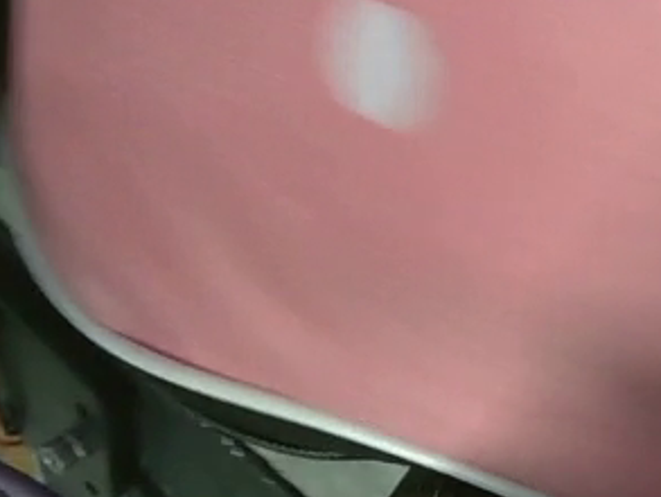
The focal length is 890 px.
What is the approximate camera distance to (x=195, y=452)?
24.0 cm

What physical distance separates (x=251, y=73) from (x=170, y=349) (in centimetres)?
4.4

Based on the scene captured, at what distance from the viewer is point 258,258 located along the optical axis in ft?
0.401

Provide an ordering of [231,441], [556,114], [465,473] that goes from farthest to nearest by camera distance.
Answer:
[231,441], [465,473], [556,114]

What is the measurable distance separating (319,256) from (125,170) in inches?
1.21

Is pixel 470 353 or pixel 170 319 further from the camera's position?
pixel 170 319

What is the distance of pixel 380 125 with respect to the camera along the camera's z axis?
0.106m

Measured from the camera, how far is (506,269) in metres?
0.101

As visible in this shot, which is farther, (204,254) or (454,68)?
(204,254)

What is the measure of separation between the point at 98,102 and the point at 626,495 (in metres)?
0.085

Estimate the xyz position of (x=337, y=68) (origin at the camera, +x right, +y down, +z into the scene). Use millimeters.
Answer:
(1, -21, 107)

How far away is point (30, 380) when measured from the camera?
0.909 ft

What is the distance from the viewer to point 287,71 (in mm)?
111

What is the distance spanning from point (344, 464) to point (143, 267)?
0.079m

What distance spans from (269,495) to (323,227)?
0.124 meters

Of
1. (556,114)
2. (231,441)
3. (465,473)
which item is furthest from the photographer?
(231,441)

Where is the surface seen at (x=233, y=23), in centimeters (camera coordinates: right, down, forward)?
(-1.1, -2.6, 11.2)

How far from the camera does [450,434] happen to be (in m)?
0.113

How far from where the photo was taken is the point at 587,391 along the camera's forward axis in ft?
0.328

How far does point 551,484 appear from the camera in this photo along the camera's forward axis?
0.346 feet

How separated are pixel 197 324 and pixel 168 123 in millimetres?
28

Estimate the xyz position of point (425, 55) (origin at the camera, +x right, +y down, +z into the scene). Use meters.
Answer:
(0.011, -0.021, 0.101)

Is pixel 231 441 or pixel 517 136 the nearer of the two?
pixel 517 136
